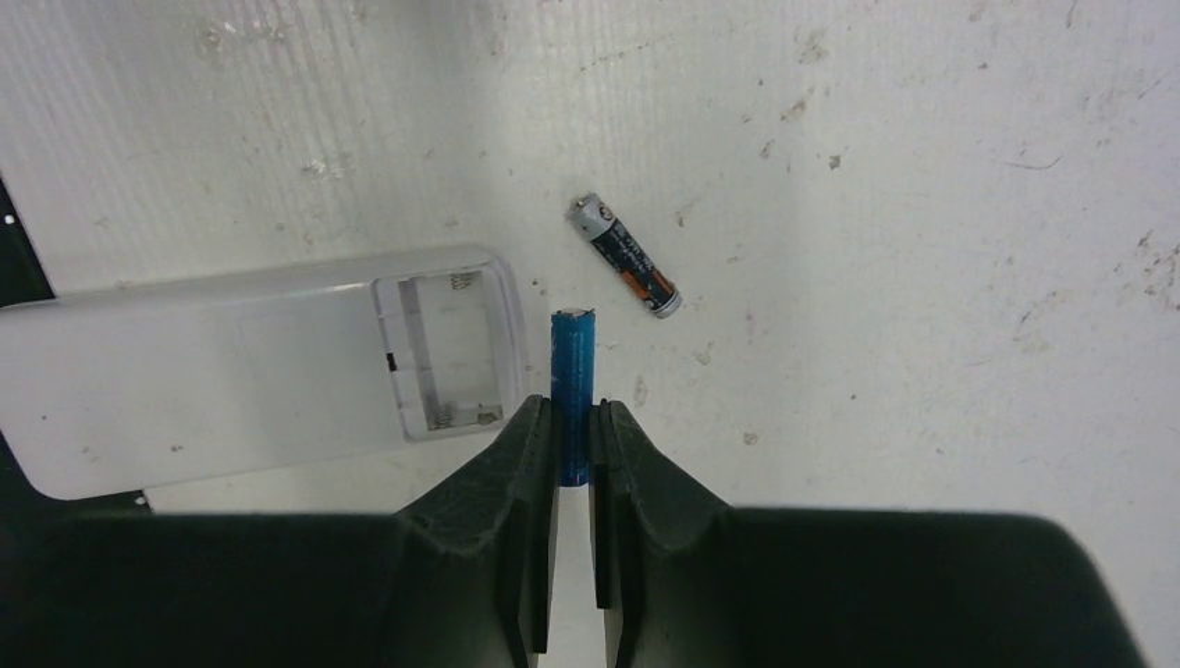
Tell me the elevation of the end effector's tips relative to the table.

Approximately 1.6 inches

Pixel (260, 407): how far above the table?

Approximately 0.7 inches

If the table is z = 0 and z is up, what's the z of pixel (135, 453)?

Approximately 0.7 inches

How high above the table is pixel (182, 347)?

Approximately 0.7 inches

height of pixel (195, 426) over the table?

Approximately 0.7 inches

